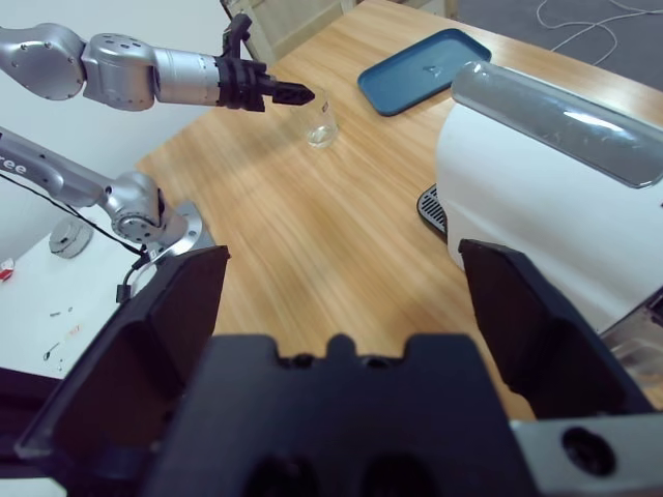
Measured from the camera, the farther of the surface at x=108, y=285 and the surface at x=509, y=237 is the surface at x=108, y=285.
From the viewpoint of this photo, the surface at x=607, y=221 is 19 cm away.
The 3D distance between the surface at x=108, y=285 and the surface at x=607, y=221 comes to 78 cm.
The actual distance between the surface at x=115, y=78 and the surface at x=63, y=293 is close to 54 cm.
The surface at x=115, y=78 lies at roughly 35 cm from the camera.
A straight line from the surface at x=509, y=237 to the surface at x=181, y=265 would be 26 cm long.
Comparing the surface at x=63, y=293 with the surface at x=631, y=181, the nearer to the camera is the surface at x=631, y=181.
